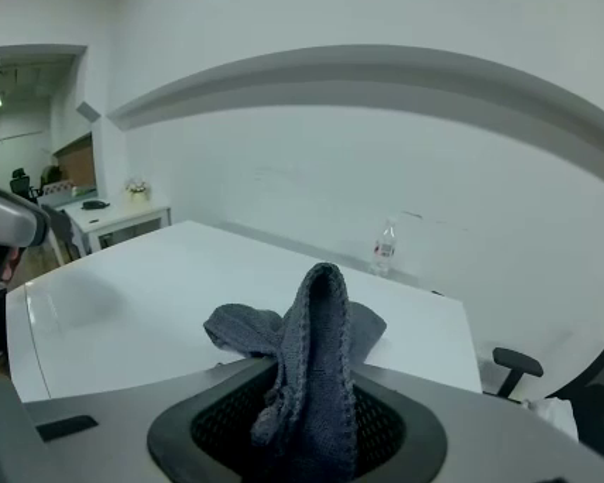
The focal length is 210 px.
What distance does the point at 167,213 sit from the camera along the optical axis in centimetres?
136.6

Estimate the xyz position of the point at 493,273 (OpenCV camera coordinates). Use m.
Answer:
(0.703, 0.107, 0.623)

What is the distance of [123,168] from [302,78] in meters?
1.776

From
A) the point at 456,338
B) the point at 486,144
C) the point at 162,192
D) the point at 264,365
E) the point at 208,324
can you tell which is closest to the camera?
the point at 264,365

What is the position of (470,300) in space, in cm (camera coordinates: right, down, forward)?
(65.8, 22.0, 68.5)

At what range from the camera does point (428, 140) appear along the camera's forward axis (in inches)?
24.48

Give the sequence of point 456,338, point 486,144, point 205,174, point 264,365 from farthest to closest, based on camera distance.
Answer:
1. point 205,174
2. point 486,144
3. point 456,338
4. point 264,365

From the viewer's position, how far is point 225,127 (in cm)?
96.4

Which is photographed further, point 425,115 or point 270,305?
point 425,115

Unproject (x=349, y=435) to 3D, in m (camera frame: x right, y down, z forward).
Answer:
(0.017, 0.069, 0.058)

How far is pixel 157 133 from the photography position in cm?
121.7

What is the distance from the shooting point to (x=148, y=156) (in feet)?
4.349

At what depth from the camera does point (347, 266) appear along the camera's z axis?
0.805 m

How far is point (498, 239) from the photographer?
590mm

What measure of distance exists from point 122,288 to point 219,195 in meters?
1.010

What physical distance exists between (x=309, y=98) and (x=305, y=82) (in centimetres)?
6.9

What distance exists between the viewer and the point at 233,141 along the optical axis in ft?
3.168

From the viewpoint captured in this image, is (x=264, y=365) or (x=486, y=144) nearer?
(x=264, y=365)

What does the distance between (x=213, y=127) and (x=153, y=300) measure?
1.092 metres

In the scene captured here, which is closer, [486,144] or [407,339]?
[407,339]

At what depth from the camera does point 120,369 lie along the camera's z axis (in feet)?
0.349

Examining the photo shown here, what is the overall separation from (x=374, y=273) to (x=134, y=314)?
0.675m

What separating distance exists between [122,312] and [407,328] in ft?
0.836
